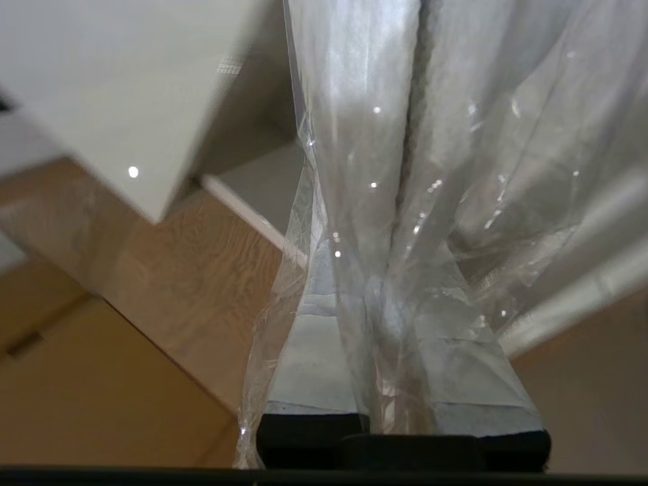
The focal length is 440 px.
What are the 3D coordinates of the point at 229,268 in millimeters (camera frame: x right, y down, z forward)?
(-270, 75, 1261)

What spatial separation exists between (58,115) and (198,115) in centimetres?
14.6

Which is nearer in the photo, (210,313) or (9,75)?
(9,75)

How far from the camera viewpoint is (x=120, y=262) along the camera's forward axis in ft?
4.79

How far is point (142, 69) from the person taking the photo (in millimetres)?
326

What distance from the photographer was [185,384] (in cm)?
157.5

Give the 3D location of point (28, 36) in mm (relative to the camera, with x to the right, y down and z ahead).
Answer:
(-233, -162, 354)

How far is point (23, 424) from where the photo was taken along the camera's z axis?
4.198 ft

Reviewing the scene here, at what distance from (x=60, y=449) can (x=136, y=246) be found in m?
0.61

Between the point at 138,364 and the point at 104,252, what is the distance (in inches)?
16.20

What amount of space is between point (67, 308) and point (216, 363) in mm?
575

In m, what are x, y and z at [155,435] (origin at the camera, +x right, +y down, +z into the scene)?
(-0.538, 0.614, 1.407)

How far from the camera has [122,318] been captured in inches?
64.78

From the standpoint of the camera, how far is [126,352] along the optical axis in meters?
1.57

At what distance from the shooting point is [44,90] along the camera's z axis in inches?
14.70

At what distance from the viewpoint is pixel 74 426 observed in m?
1.32

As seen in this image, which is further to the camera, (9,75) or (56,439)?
(56,439)

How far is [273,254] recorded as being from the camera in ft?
3.82

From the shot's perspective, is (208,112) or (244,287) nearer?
(208,112)

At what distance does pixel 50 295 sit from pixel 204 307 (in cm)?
64.0

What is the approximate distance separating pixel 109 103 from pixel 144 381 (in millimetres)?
1380
